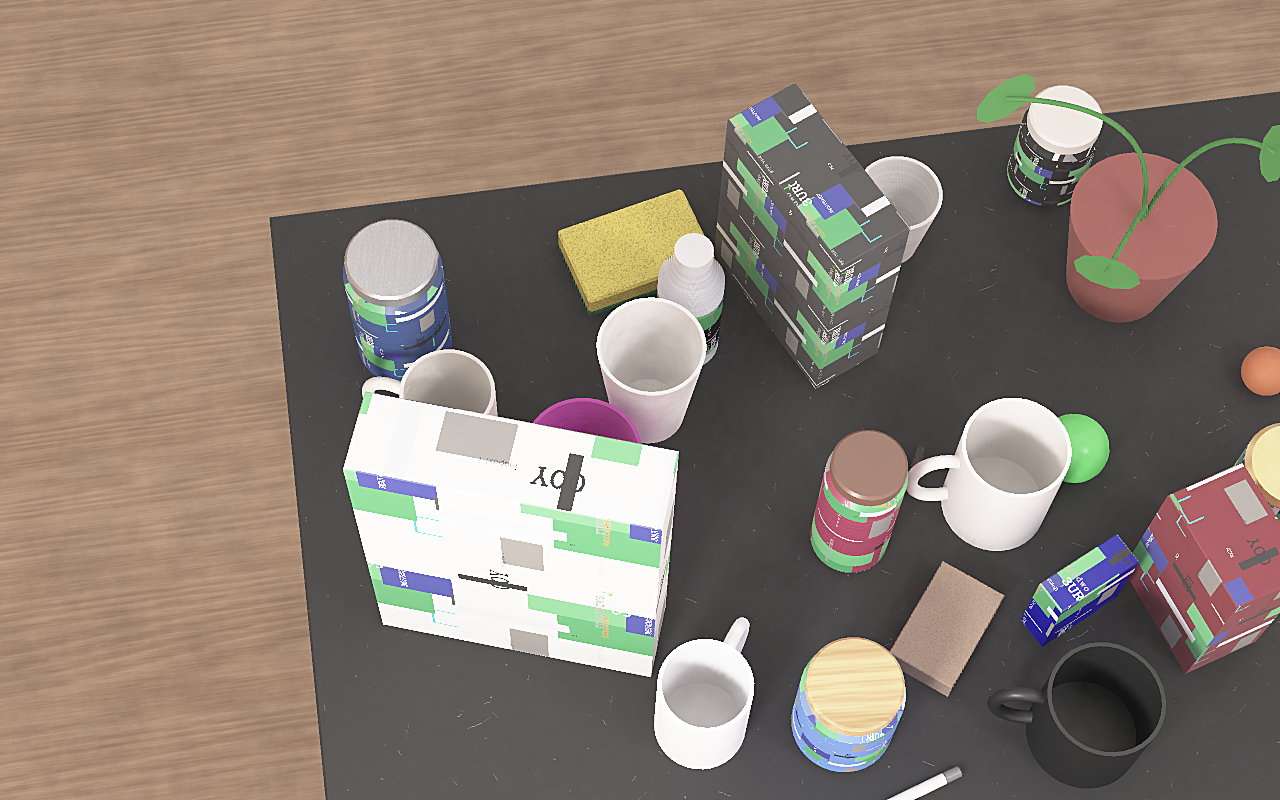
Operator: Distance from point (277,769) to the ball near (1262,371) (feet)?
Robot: 3.8ft.
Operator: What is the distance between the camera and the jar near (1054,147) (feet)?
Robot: 5.7ft.
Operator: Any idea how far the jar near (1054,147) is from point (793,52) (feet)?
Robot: 3.4ft.
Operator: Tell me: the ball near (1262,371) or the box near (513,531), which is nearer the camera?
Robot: The box.
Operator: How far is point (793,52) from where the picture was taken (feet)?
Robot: 9.0ft.
